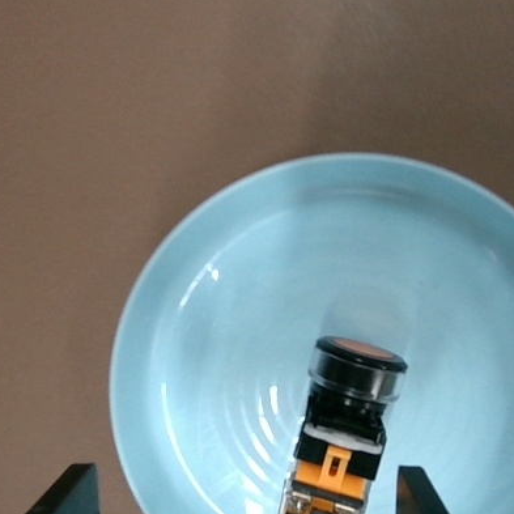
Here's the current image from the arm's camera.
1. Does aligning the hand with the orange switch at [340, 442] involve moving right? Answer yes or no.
yes
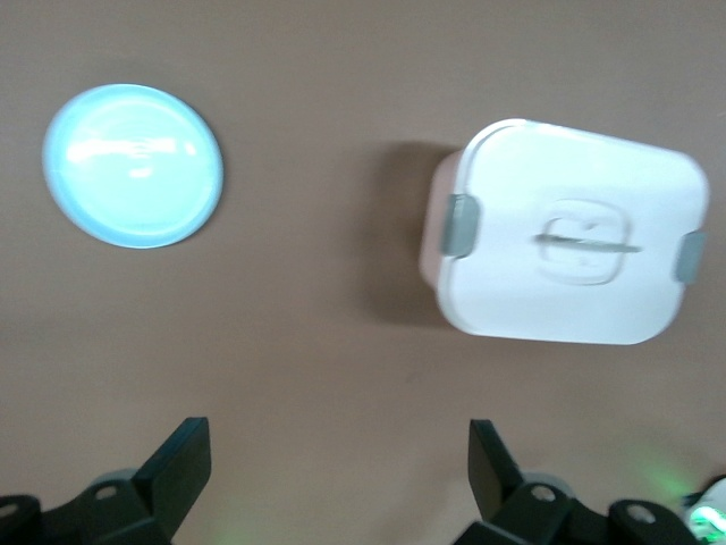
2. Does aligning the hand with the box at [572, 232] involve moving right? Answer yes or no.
yes
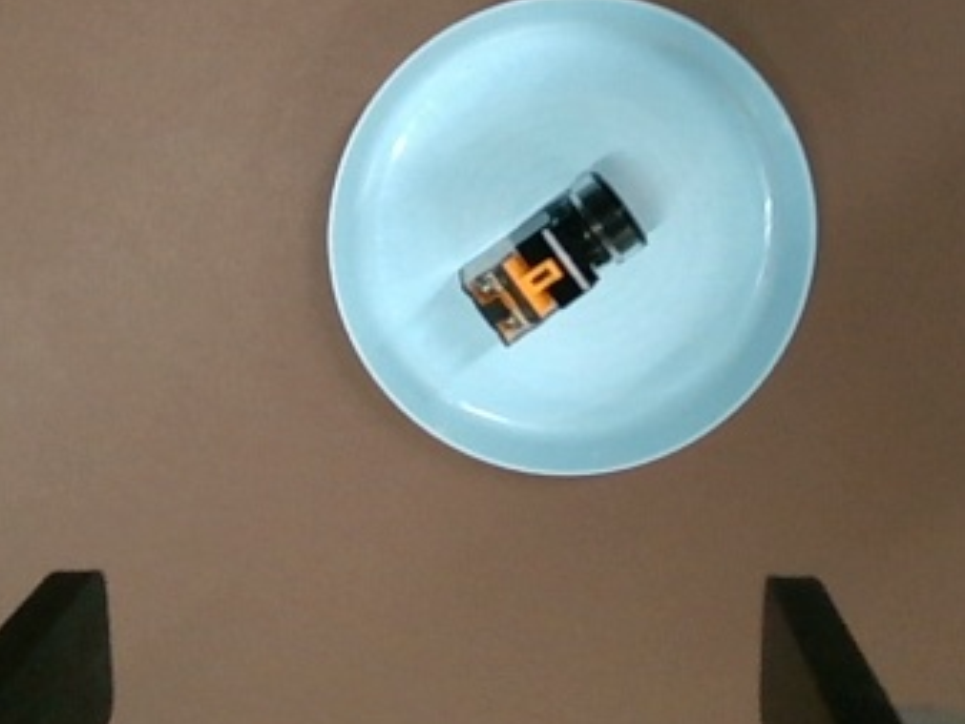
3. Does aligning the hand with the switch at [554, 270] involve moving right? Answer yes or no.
yes
